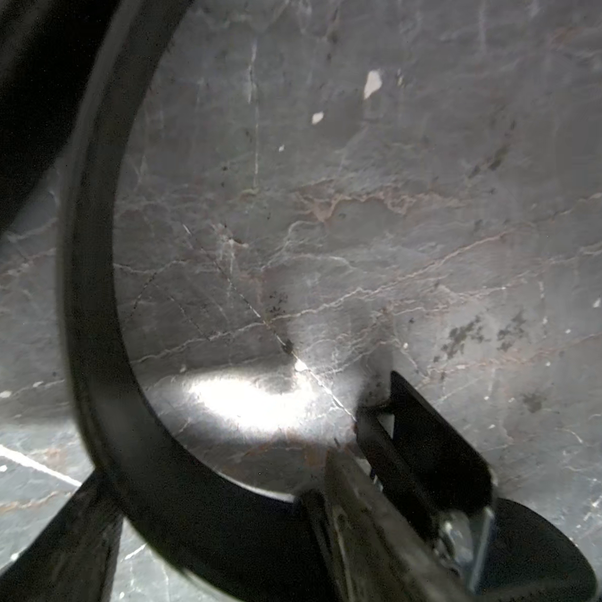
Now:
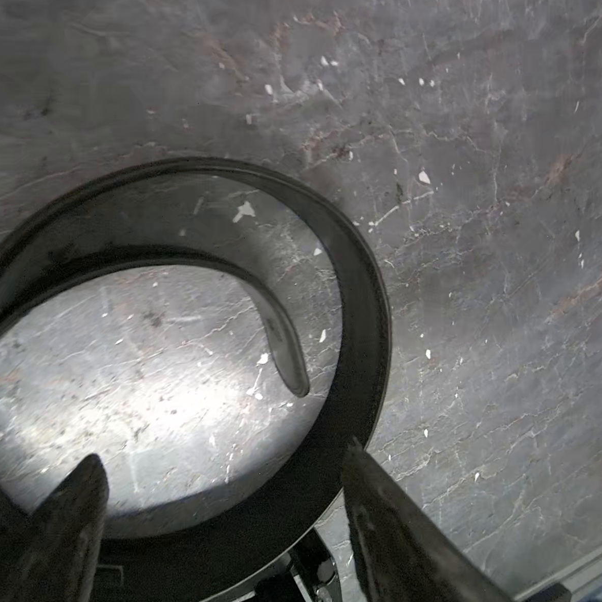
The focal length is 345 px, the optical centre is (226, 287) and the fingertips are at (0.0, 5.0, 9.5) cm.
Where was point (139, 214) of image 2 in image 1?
[560, 282]
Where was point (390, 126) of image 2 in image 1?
out of view
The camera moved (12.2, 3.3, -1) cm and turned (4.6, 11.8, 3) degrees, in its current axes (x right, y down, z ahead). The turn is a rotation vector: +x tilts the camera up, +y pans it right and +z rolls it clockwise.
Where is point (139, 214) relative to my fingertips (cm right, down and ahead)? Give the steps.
Same point in image 1: (560, 282)
Lens distortion: small
Corrected for the turn = (560, 282) rotated by (-4.6, -11.8, -3) degrees = (444, 295)
Shift in x = 444 - 139 = 305 px
Pixels from centre = 444 - 226 = 218 px
Depth = (focal length × move right - pixels from centre × move ahead) / shift = (345 × 12.2 - 218 × (-1)) / 305 = (4209 - (-218)) / 305 = 4427 / 305 = 14.5 cm
Right of the camera ≈ -3.7 cm
Down from the camera ≈ -2.9 cm
From the fingertips = (right, down, depth) - fingertips = (-3.7, -2.9, 14.5) - (0.0, 5.0, 9.5) = (-3.7, -7.9, 5.0) cm
Between the fingers? no
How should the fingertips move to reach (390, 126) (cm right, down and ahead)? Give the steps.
Same point in image 1: out of view, so can't triangulate
Depth by eye ≈ 17.9 cm
Right of the camera ≈ 8.5 cm
Down from the camera ≈ -7.8 cm
From the fingertips = (right, down, depth) - fingertips = (8.5, -7.8, 17.9) - (0.0, 5.0, 9.5) = (8.5, -12.8, 8.4) cm
Between the fingers? no
